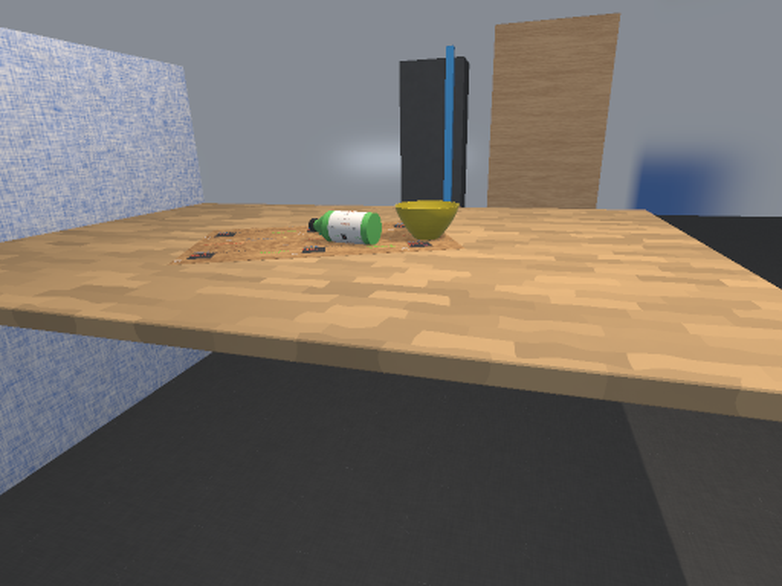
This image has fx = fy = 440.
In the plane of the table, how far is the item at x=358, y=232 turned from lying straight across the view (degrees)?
26

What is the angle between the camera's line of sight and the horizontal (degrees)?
19

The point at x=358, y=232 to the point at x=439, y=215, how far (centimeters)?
17.3

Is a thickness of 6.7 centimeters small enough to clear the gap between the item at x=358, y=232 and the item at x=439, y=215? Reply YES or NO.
NO

